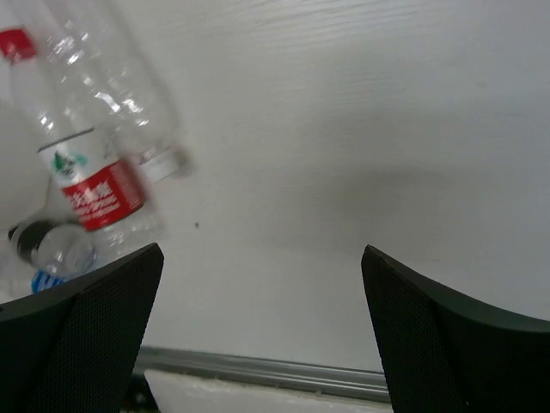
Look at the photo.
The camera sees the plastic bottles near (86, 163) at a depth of 31.6 cm.
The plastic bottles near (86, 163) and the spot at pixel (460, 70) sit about 32.9 cm from each other.
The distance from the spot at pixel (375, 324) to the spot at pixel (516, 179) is 22.2 cm.
